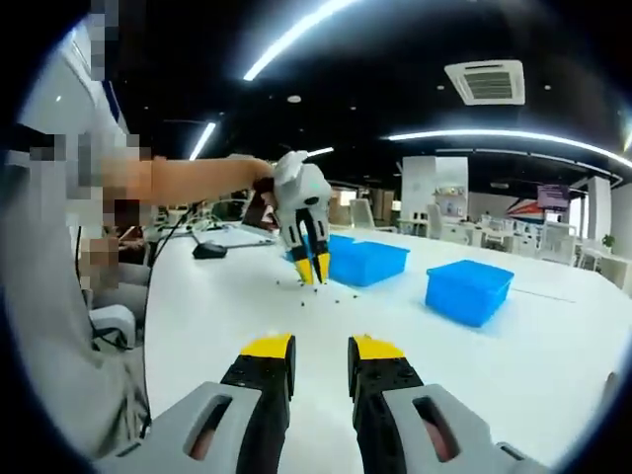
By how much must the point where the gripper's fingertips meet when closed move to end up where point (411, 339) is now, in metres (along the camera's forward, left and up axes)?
(0.077, -0.092, -0.061)

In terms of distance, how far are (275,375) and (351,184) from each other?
5108mm

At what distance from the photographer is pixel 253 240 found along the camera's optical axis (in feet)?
2.32

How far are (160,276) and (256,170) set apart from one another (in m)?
0.29

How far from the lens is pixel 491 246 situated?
2.99 meters

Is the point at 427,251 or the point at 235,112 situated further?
the point at 235,112

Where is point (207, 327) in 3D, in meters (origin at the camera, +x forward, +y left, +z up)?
(0.204, 0.136, -0.106)

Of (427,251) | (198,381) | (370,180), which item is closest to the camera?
(198,381)

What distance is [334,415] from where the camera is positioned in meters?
0.11

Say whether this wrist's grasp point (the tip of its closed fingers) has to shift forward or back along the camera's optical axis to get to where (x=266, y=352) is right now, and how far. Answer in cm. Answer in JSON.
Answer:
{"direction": "back", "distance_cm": 4.2}

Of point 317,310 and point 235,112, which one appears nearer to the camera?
point 317,310

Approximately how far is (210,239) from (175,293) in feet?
1.52

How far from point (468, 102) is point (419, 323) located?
9.878ft

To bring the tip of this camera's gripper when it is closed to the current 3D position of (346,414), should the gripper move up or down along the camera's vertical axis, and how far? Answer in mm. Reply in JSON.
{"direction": "down", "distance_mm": 73}

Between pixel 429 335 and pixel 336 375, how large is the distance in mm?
129

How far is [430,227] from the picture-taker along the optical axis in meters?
2.27

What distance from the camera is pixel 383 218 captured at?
5.00m

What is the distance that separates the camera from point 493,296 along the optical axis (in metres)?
0.20

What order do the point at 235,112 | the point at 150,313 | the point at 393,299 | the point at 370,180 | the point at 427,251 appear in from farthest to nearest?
1. the point at 370,180
2. the point at 235,112
3. the point at 427,251
4. the point at 393,299
5. the point at 150,313

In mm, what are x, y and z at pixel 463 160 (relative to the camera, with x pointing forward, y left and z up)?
(3205, -2785, 1539)

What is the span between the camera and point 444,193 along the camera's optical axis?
3509 mm

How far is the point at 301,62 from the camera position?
187.4 centimetres

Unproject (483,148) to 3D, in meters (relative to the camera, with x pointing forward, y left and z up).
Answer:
(3.407, -3.729, 2.083)

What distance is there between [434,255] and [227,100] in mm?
3705

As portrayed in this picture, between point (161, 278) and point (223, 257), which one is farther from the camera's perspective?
point (223, 257)

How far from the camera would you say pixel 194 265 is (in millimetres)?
425

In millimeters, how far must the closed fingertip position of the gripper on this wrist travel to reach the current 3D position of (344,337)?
105
